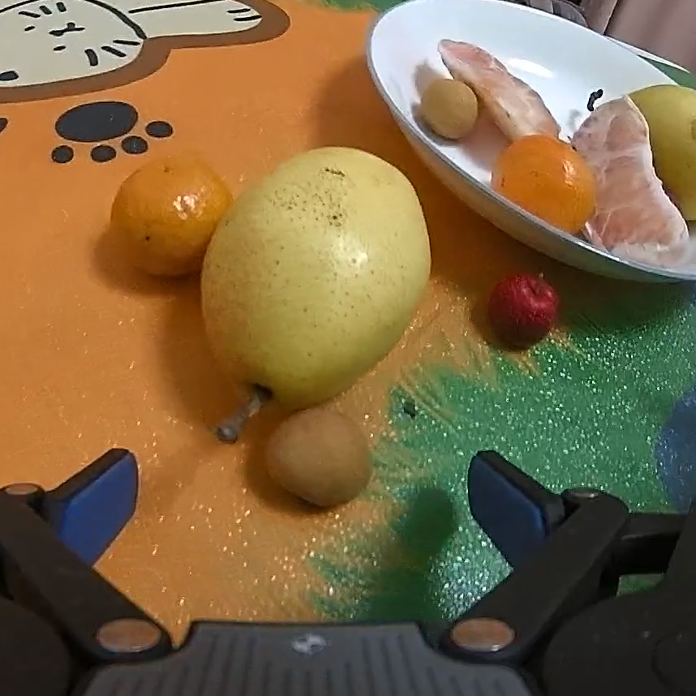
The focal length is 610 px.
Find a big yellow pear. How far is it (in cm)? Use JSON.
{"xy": [312, 274], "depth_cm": 14.0}
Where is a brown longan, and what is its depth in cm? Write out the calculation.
Pixel: (316, 454)
Edge pixels: (275, 427), (366, 484)
Apparent span = sqrt((366 - 275)^2 + (484 - 427)^2) = 107 px
Physical span ≈ 2.8 cm
Depth = focal length * physical span / apparent span = 610 * 2.8 / 107 = 16.0 cm
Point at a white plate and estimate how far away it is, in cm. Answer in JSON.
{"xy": [397, 49], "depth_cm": 25.5}
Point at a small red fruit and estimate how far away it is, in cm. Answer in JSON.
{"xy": [522, 309], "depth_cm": 19.1}
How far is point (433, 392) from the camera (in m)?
0.188
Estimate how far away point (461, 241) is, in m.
0.231
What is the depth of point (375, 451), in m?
0.173
